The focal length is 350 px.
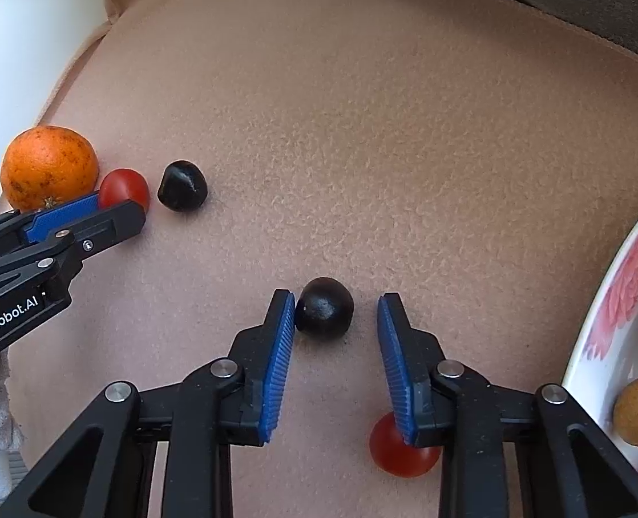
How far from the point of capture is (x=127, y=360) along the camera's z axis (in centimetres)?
16.4

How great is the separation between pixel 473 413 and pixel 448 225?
0.078 m

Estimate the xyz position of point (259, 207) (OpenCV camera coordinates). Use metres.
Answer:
(-0.026, -0.022, 0.154)

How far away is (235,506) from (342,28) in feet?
0.798

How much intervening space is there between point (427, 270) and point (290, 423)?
8.1cm

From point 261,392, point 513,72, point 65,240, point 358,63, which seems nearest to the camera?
point 261,392

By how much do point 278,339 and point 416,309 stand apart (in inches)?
2.17

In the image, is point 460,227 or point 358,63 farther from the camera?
point 358,63

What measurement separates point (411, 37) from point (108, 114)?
214 millimetres

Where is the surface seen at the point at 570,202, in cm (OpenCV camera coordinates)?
(9.7, -1.9, 10.9)

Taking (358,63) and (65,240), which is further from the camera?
(358,63)

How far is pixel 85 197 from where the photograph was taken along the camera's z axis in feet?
0.518

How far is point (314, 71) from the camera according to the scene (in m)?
0.157

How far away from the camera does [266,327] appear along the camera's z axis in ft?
0.326

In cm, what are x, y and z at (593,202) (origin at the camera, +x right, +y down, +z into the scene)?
(10.7, -1.8, 10.6)

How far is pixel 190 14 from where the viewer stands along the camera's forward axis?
0.203m

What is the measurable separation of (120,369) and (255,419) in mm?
137

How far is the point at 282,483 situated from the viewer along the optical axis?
12.7cm

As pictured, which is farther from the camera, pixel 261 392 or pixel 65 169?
pixel 65 169

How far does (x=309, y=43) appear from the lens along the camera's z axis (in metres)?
0.161

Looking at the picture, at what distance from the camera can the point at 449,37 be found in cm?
13.5

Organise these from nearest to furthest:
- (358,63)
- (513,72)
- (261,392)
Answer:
(261,392) → (513,72) → (358,63)

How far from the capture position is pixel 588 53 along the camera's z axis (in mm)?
105
